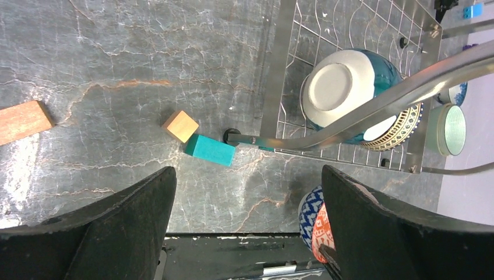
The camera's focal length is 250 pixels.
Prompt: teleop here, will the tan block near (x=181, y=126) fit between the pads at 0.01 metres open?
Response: No.

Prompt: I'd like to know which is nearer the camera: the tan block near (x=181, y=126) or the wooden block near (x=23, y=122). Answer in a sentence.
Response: Between the wooden block near (x=23, y=122) and the tan block near (x=181, y=126), the nearer to the camera turns out to be the wooden block.

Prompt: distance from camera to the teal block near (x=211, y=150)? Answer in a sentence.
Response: The teal block near (x=211, y=150) appears at a camera distance of 0.283 metres.

